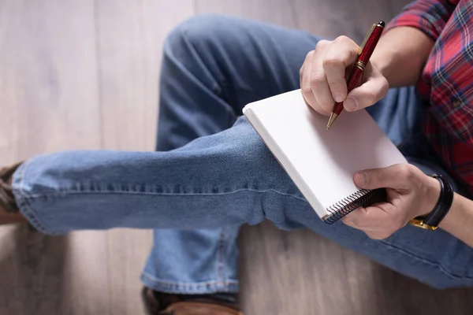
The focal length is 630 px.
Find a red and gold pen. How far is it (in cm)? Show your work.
Location: (359, 65)
Endpoints: (327, 129), (381, 20)
Span in pixels = √((381 - 327)² + (129 - 20)²) = 122 px
Real span ≈ 12.8 cm
Distance = focal length × real span / span in pixels = 630 × 12.8 / 122 = 66.1 cm
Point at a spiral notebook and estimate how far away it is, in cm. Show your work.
Location: (323, 151)
Endpoints: (249, 104), (383, 192)
Span in pixels = √((383 - 249)² + (192 - 104)²) = 160 px
Real span ≈ 17.2 cm
Distance = focal length × real span / span in pixels = 630 × 17.2 / 160 = 67.7 cm
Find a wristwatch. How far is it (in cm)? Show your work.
Location: (438, 207)
Endpoints: (425, 228), (449, 183)
Span in pixels = √((449 - 425)² + (228 - 183)²) = 51 px
Real span ≈ 6.0 cm
Distance = focal length × real span / span in pixels = 630 × 6.0 / 51 = 74.1 cm
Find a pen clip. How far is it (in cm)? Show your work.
Location: (366, 39)
Endpoints: (358, 54), (374, 24)
Span in pixels = √((374 - 358)² + (54 - 24)²) = 34 px
Real span ≈ 3.7 cm
Distance = focal length × real span / span in pixels = 630 × 3.7 / 34 = 68.6 cm
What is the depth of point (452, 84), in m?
0.783
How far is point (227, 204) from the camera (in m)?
0.767
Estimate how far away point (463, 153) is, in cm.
81.4
